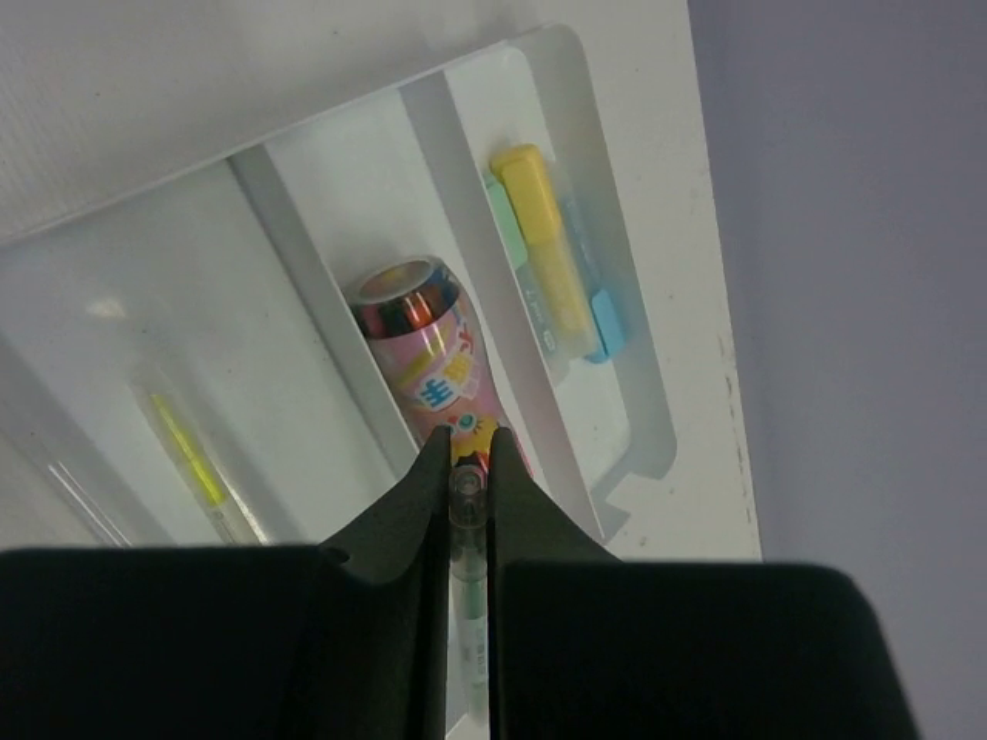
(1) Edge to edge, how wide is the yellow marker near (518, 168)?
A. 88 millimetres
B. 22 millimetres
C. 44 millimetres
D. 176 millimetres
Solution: B
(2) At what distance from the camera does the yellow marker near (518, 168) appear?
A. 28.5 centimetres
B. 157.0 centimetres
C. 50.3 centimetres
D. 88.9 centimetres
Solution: A
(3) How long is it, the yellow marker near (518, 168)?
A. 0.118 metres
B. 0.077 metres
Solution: A
